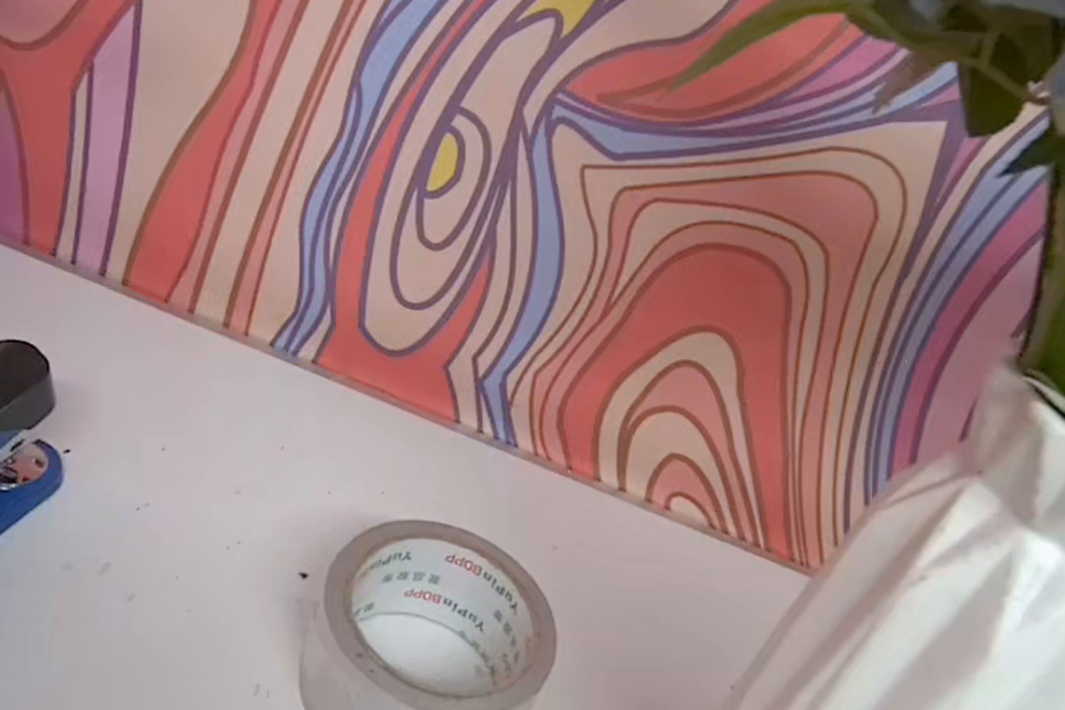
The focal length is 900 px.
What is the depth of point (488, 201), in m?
0.510
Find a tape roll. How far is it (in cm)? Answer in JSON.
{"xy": [399, 602], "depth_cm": 40.5}
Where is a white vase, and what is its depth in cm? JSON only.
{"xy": [953, 669], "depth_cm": 20.5}
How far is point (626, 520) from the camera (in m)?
0.537
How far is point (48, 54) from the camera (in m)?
0.490
